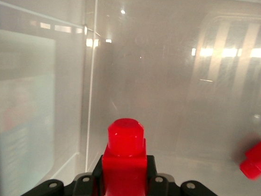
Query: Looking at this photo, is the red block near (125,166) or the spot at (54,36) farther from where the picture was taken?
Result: The spot at (54,36).
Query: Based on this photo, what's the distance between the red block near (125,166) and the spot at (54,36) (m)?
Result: 0.213m.
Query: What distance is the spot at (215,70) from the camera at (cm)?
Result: 24.7cm.
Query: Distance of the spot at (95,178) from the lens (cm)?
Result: 12.2cm.
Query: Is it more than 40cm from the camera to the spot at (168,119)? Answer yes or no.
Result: No.
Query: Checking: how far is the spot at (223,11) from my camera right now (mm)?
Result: 231mm.
